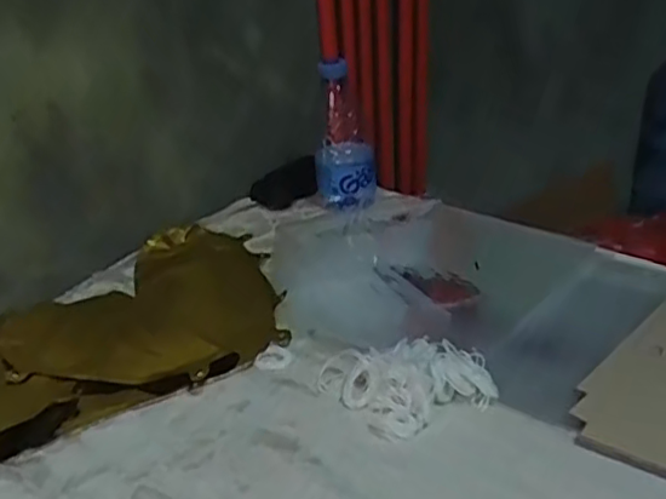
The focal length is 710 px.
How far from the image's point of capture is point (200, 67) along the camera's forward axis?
0.771m

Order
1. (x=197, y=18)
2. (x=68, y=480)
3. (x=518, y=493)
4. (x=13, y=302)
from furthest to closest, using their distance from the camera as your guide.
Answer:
(x=197, y=18) > (x=13, y=302) > (x=68, y=480) > (x=518, y=493)

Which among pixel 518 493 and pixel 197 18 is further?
pixel 197 18

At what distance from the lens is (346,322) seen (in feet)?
1.941

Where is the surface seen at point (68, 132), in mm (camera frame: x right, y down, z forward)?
(-242, -107, 650)

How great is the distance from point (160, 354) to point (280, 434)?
13.6 cm

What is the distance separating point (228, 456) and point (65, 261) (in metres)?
0.306

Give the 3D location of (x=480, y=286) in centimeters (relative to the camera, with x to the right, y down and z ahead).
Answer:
(12.8, 3.2, 61.8)

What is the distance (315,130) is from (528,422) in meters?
0.471

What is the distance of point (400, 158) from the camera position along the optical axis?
105.3 centimetres

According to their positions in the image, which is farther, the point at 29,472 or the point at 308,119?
the point at 308,119

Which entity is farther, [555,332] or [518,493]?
[555,332]

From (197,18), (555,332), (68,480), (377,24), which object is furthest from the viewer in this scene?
(377,24)

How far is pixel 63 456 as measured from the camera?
0.487 metres

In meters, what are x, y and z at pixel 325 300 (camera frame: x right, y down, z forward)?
(-0.007, 0.044, 0.612)

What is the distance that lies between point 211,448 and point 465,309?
0.237 meters

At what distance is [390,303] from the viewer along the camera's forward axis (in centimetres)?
60.4

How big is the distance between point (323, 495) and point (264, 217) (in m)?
0.415

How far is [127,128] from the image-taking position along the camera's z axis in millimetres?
700

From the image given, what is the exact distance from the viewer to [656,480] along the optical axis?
16.16 inches

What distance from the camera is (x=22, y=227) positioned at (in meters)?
0.643

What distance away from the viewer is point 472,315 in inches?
23.03

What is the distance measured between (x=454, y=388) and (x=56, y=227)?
1.327 feet
